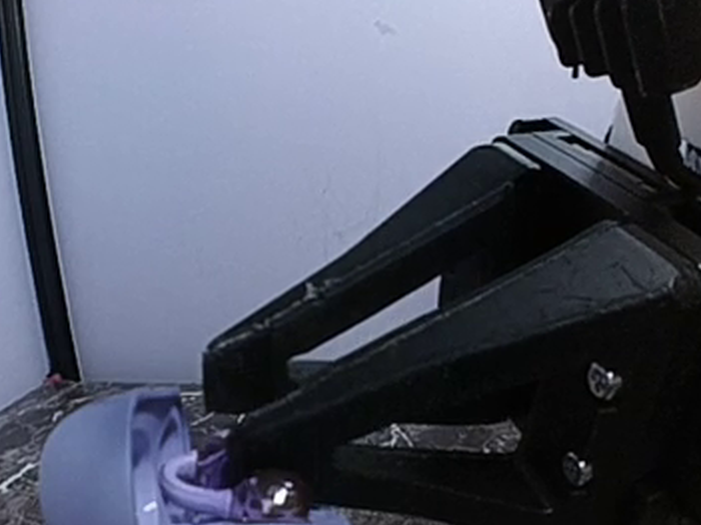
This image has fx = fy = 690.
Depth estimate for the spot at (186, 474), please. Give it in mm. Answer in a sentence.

The z-distance from the camera to the spot at (186, 474) is 103 mm.

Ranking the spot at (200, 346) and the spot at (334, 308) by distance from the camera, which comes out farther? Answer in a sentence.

Of the spot at (200, 346) and the spot at (334, 308), the more distant from the viewpoint is the spot at (200, 346).

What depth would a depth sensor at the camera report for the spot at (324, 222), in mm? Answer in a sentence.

The range from the camera to the spot at (324, 222) is 807 mm.

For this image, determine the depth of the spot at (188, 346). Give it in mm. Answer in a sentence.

The range from the camera to the spot at (188, 346) is 883 mm.

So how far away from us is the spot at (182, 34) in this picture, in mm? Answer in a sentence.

The spot at (182, 34) lies at roughly 797 mm from the camera.

